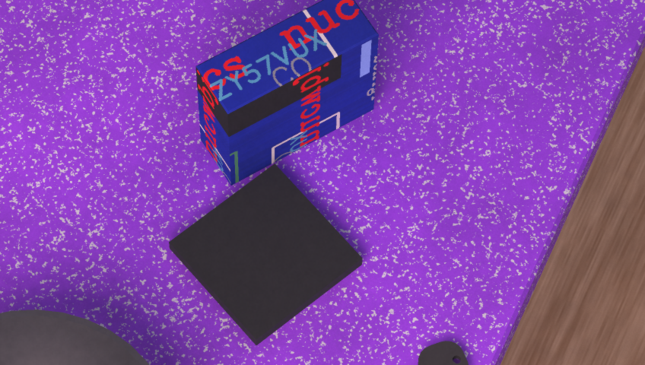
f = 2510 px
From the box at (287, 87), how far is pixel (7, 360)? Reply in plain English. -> It's about 17.7 cm.
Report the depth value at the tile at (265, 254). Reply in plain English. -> It's about 117.5 cm away.
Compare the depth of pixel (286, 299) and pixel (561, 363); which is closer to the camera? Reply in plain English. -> pixel (286, 299)
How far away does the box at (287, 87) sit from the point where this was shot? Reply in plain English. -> Estimated at 114.2 cm.
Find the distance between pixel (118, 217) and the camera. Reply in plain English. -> The depth is 119.1 cm.
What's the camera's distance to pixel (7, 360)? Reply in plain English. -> I'd estimate 113.8 cm.
